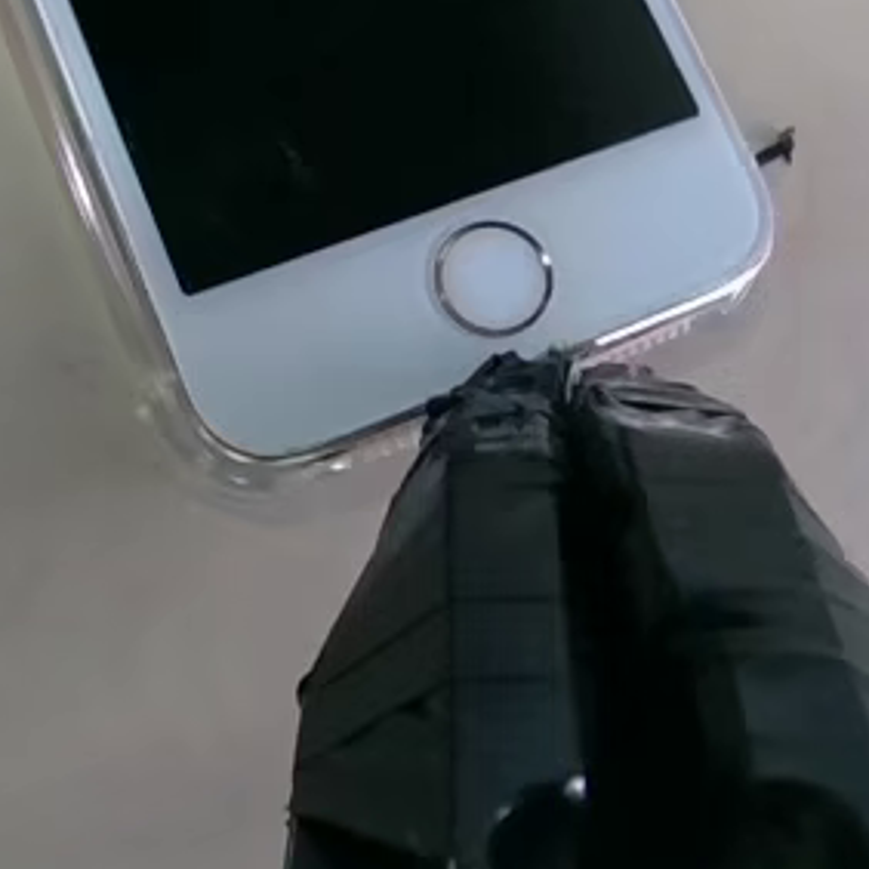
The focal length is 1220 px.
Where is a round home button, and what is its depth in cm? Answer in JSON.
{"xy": [494, 269], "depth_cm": 11.2}
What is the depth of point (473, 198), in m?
0.113
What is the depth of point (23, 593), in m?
0.103
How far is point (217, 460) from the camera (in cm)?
10.6
